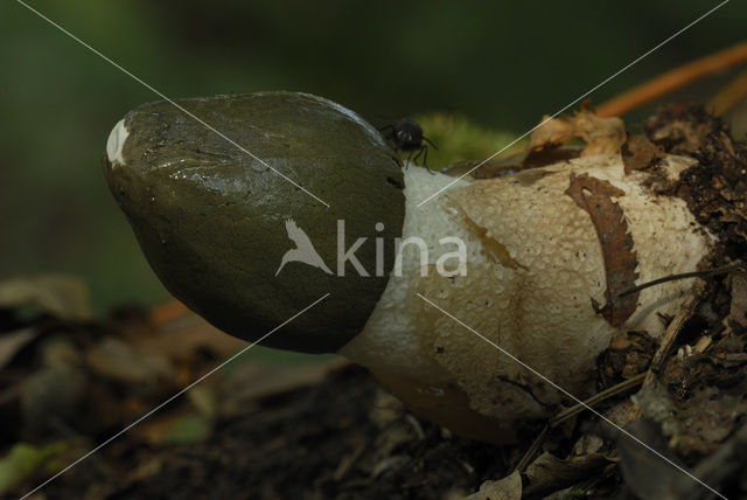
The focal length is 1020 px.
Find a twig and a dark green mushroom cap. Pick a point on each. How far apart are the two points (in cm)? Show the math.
Twig: at (576, 411), depth ≈ 14.8 cm
Dark green mushroom cap: at (253, 205), depth ≈ 13.4 cm
Gap across the image ≈ 5.4 cm
Depth gap = 14.8 − 13.4 = 1.4 cm
Total distance = √(gap across the image² + depth gap²) = √(5.4² + 1.4²) = 5.6 cm
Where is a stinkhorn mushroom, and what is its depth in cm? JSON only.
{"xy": [399, 251], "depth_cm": 14.5}
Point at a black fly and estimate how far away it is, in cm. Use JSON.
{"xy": [409, 139], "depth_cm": 15.4}
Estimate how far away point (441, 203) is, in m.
0.150
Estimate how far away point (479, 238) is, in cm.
14.8
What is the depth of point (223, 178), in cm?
13.4
